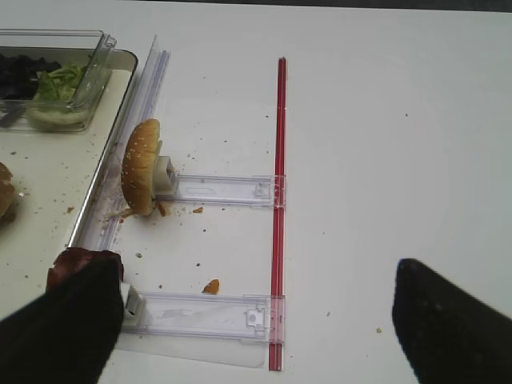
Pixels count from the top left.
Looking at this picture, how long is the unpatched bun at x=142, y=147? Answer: 8.5 cm
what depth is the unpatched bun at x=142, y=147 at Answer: 34.3 cm
